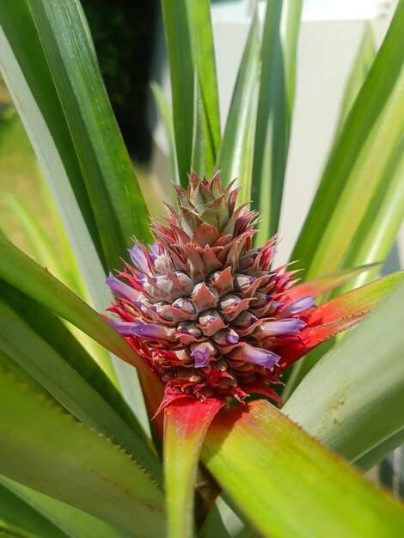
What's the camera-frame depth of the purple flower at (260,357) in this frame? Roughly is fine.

approx. 13 in

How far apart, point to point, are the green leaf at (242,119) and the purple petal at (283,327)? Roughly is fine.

approx. 5 in

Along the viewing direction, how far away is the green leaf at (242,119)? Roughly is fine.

approx. 16 in

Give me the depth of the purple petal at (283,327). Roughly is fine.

approx. 13 in

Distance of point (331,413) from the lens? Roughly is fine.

approx. 11 in

